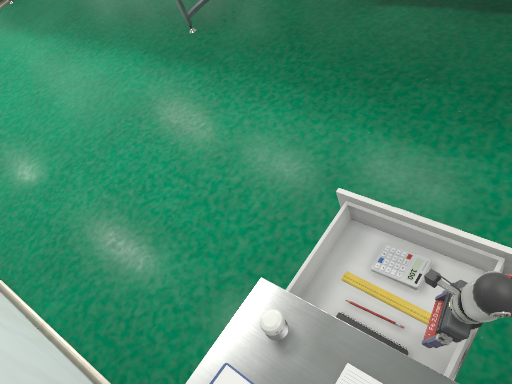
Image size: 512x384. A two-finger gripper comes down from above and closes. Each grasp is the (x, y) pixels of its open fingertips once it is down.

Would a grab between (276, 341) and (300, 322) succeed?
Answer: No

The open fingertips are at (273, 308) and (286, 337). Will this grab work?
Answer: Yes

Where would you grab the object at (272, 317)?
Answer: [[261, 335], [287, 315]]

